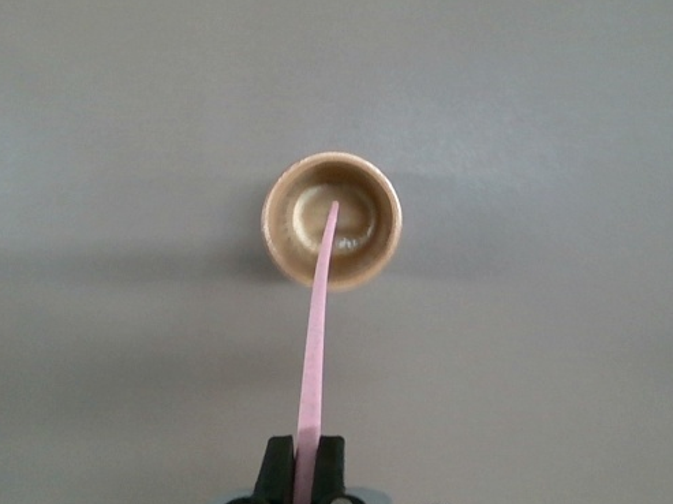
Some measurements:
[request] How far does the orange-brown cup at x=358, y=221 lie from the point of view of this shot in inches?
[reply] Depth: 16.7 inches.
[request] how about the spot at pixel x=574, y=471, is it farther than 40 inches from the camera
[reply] no
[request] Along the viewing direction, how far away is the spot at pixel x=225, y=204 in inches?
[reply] Maybe 17.1 inches.
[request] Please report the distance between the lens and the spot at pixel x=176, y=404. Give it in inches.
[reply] The depth is 17.8 inches.
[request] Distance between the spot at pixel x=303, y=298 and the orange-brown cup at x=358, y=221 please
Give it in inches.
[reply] Around 3.1 inches.
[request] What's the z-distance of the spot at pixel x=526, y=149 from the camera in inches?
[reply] Roughly 16.8 inches.
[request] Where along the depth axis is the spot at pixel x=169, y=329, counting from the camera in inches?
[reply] Roughly 17.5 inches from the viewpoint.
